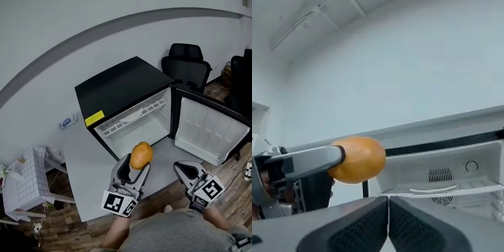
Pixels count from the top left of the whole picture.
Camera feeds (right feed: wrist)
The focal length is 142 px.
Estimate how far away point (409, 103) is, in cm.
111.4
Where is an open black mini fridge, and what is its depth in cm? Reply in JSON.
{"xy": [455, 174], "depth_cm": 48.8}
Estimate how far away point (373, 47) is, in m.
1.425
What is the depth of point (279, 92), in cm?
216.4
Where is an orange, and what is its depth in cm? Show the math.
Pixel: (357, 159)
Opposite edges: (357, 137), (357, 183)
Span in the image = 183 - 137 = 46 px
Physical span: about 6.4 cm
Depth = focal length * physical span / span in the image = 142 * 6.4 / 46 = 19.8 cm
